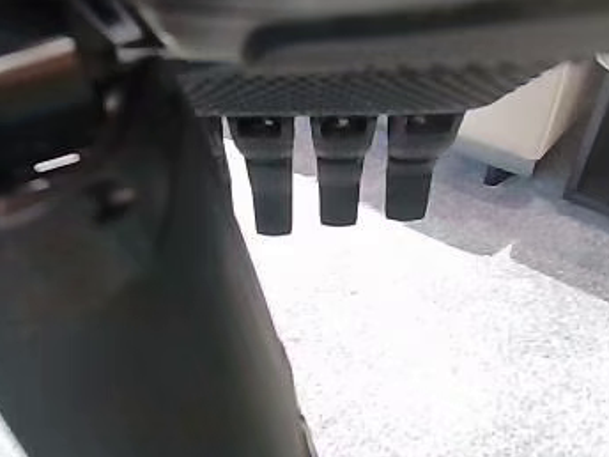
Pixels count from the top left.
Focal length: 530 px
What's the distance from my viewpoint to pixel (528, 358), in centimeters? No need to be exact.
59
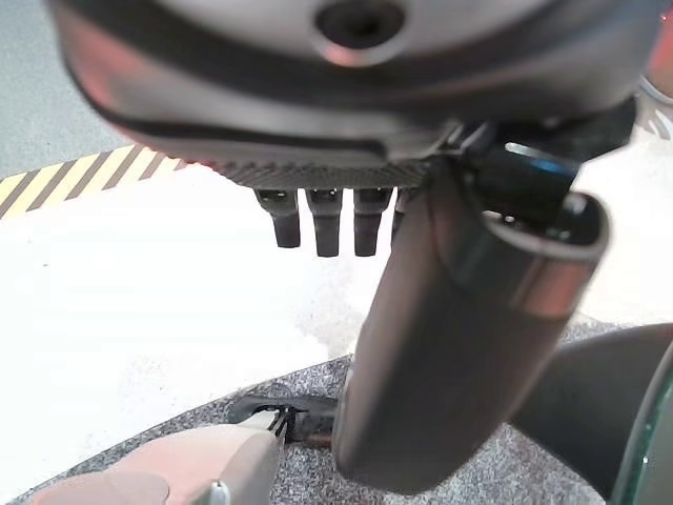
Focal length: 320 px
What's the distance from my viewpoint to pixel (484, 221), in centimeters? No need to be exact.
6
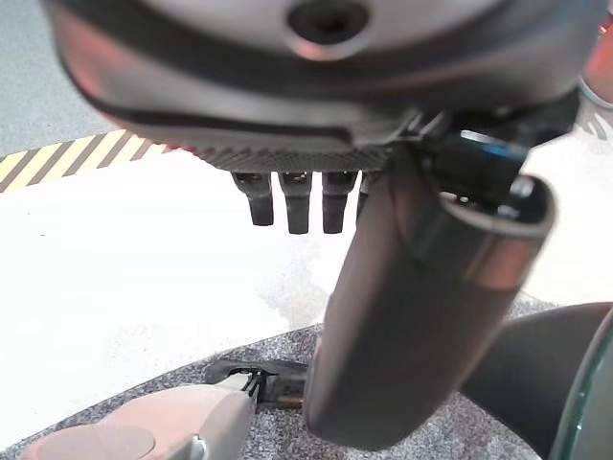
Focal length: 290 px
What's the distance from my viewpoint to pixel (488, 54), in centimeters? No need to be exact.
4
